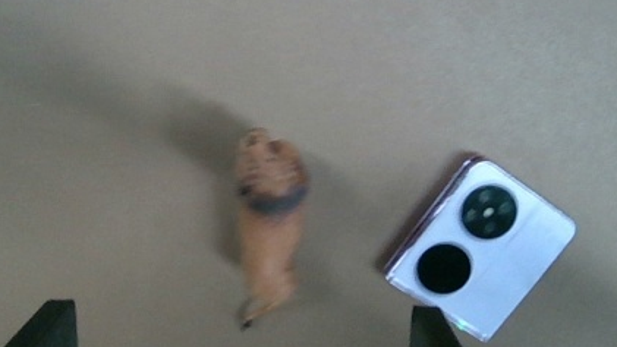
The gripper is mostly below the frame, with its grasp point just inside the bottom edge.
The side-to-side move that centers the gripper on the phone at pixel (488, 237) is 122 mm to the right.
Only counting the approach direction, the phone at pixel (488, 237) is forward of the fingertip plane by 140 mm.
